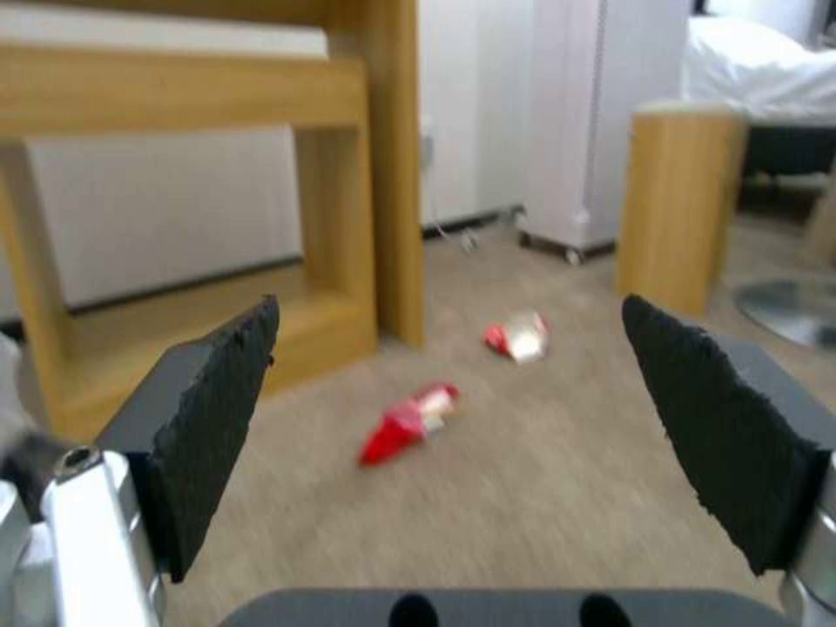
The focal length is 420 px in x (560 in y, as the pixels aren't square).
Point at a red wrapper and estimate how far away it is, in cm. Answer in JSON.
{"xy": [404, 421], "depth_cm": 74.1}
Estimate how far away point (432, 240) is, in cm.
185.9
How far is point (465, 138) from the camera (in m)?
1.881
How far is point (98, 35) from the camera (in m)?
1.168
